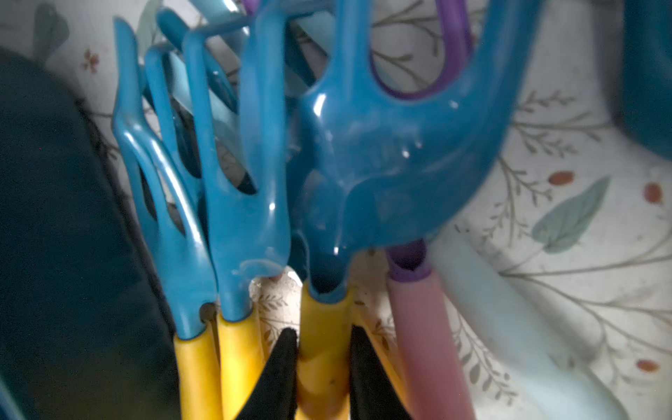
what is distance between the point at [208, 334] and the point at [578, 294]
Measure in centimeters. Number only.
17.1
For this image, is the camera closer to the point at [125, 83] or not, when compared with the point at [567, 305]?
yes
How far does the camera sit from the point at [208, 334]? Measure in centimeters. Number only.
12.0
Please tell me the depth of the point at [109, 244] as seen from the camera. Measure in centimeters. Number only.
11.4
what is distance of the point at [587, 289] to the camera
Measure in centimeters. Number only.
9.9
What depth would a depth sensor at the camera report for the point at [549, 231]? Measure in centimeters. Number only.
9.9
need distance the point at [587, 289] to the point at [549, 231]
Measure in centimeters. Number only.
2.7
